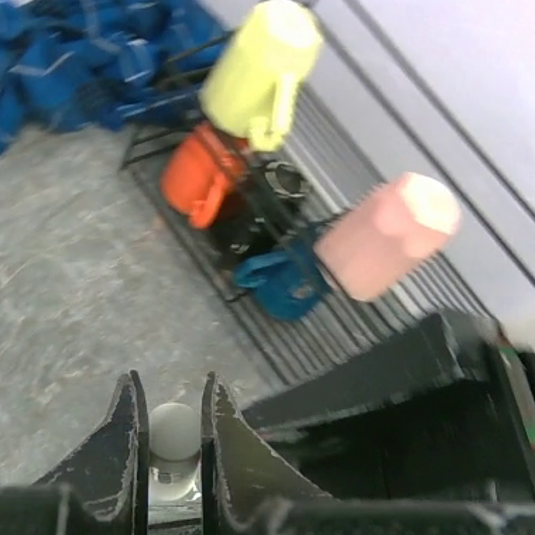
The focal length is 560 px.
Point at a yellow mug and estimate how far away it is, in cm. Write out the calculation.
Location: (250, 92)
Edge pixels: (228, 46), (297, 90)
Apparent size = sqrt((297 - 228)^2 + (90 - 46)^2) = 82 px
Real size: about 7.8 cm
Distance from the camera = focal length * real size / apparent size = 560 * 7.8 / 82 = 53.3 cm
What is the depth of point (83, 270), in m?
0.60
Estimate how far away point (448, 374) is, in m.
0.14
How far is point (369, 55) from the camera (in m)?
0.72
